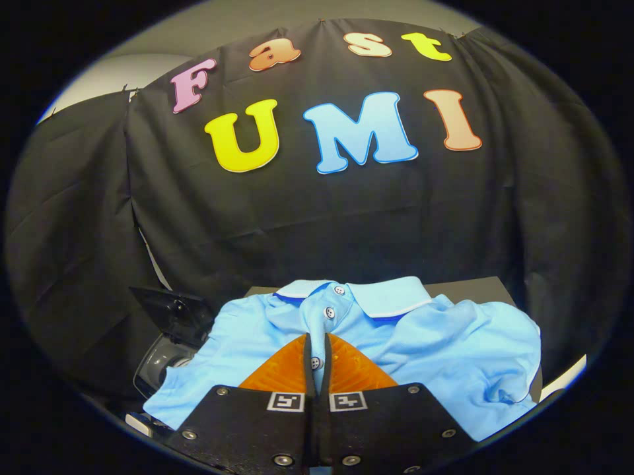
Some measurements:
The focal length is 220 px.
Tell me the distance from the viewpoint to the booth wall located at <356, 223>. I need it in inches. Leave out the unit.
30.2
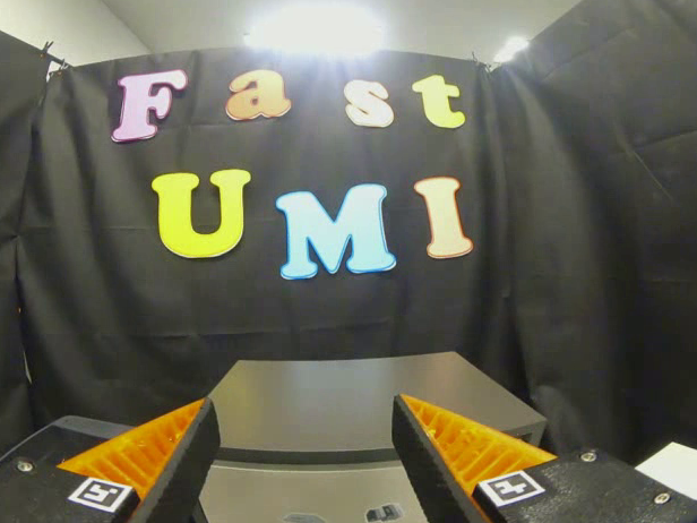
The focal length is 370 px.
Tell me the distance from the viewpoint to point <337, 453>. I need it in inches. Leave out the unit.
12.0
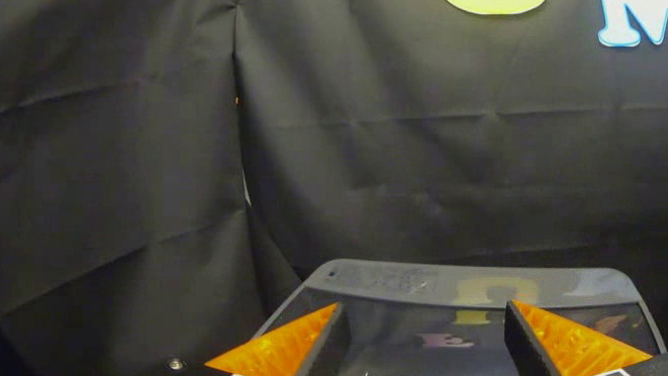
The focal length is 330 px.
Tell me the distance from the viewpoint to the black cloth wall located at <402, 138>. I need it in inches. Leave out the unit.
28.5
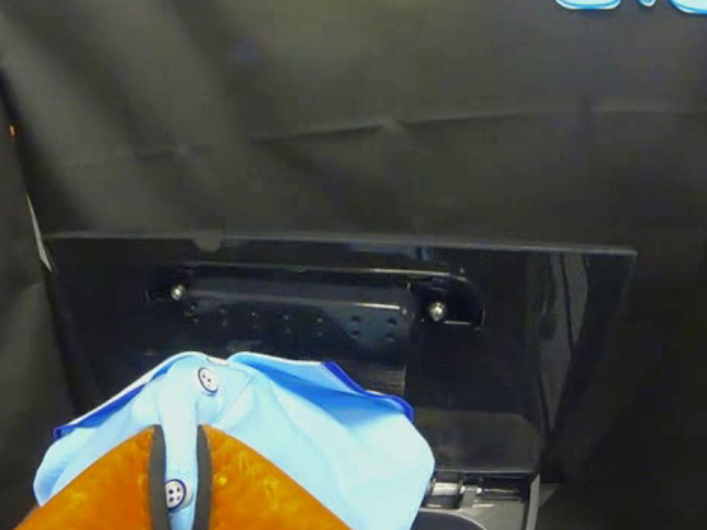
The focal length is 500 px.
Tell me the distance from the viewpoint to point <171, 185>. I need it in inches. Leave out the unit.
28.1
